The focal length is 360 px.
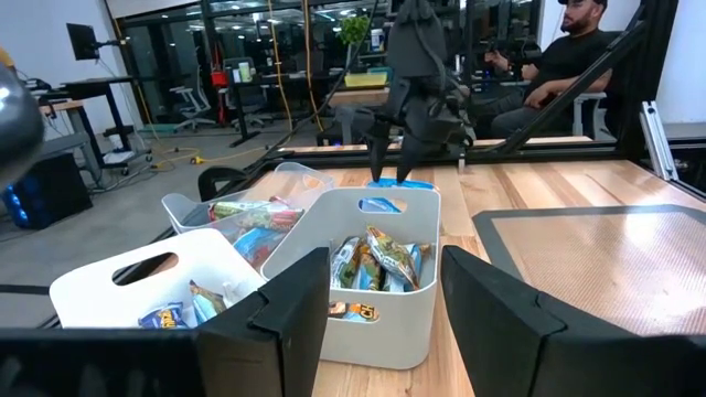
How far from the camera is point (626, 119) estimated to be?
63.3 cm

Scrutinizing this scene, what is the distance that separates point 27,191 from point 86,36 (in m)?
1.805

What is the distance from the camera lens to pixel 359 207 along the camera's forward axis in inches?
17.14

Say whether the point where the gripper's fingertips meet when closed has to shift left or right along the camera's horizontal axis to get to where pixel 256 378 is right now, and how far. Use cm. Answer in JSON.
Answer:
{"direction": "left", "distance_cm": 2.4}

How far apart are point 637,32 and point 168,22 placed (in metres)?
4.621

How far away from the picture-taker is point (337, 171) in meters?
0.753

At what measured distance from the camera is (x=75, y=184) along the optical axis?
2903mm

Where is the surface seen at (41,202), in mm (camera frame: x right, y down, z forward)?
(-2353, -2, 2642)

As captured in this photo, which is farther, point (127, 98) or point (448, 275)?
point (127, 98)

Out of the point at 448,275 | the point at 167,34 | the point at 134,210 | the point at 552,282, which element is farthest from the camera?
the point at 167,34

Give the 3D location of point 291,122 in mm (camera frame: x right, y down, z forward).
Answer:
(-756, -939, 4214)

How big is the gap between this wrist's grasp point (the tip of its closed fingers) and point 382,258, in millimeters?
244

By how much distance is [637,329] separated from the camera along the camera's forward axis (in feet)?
0.980

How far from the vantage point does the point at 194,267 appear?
0.351m

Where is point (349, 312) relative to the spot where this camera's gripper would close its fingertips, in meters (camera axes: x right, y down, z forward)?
(-0.015, 0.064, 0.159)

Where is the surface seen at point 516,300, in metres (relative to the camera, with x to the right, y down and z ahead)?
(0.032, 0.019, 0.071)

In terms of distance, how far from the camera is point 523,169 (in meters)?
0.663

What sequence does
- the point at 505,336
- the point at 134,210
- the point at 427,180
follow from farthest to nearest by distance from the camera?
1. the point at 134,210
2. the point at 427,180
3. the point at 505,336

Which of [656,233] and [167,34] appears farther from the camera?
[167,34]

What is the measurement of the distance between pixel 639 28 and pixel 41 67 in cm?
472.6

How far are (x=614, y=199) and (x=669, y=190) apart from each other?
0.089 meters

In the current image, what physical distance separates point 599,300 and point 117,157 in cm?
432.7

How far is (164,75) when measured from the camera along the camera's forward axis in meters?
4.203

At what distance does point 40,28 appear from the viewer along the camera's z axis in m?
3.462

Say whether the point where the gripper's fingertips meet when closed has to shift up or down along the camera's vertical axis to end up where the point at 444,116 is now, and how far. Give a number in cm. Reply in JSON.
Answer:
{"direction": "up", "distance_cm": 12.2}

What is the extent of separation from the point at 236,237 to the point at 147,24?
4.647 meters
